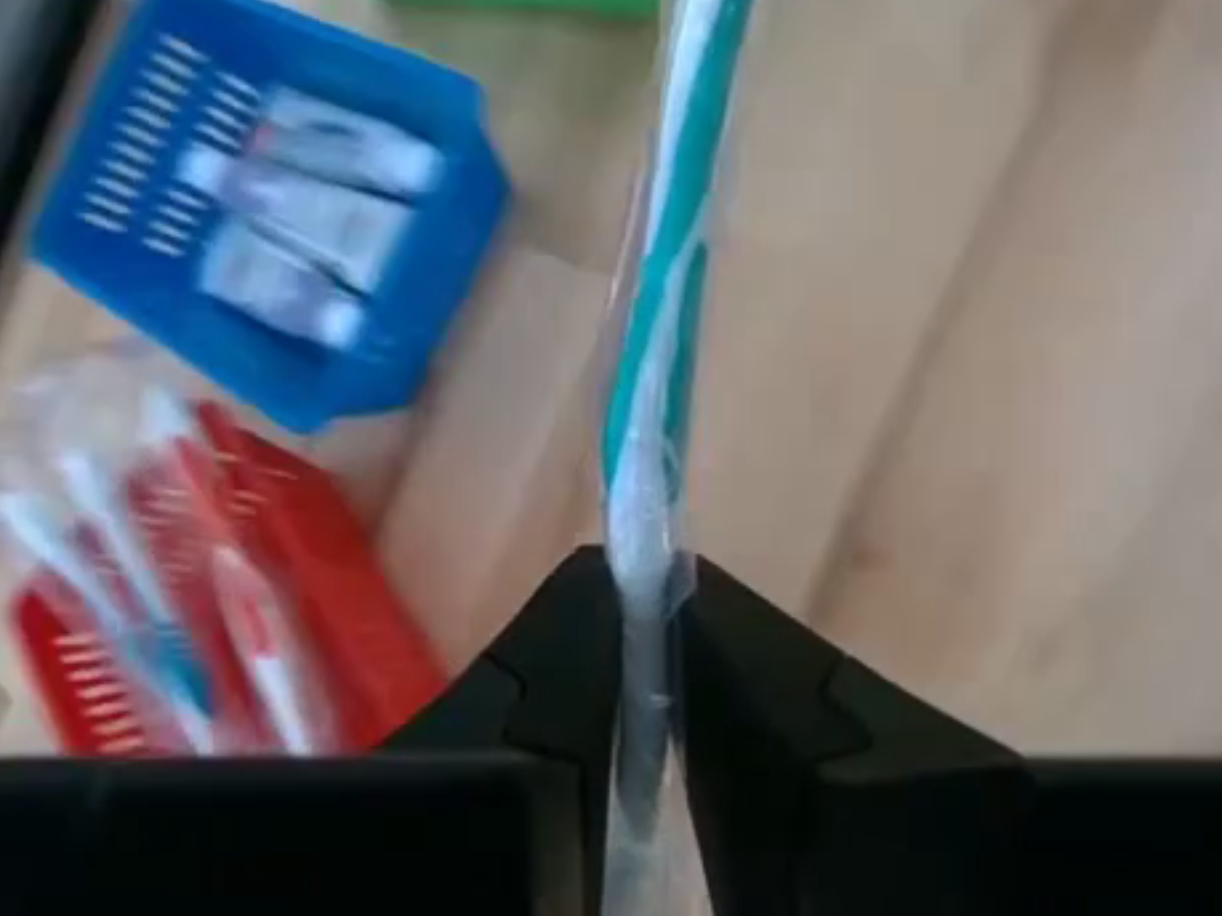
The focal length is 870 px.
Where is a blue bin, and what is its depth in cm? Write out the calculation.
Pixel: (214, 46)
Edges: (86, 118), (465, 293)
Size in the image = sqrt((465 - 86)**2 + (293 - 118)**2) = 417 px
Physical size ~ 15.1 cm
Depth = focal length * physical size / size in the image = 870 * 15.1 / 417 = 31.5 cm
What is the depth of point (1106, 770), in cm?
3.6
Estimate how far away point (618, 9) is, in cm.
27.7
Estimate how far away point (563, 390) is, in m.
0.283
